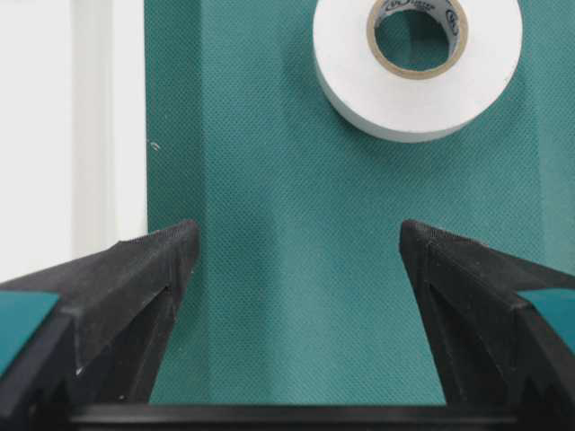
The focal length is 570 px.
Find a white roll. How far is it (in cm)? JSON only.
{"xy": [396, 103], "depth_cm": 20.7}
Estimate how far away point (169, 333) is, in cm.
14.6
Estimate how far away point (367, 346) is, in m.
0.218
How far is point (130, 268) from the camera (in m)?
0.119
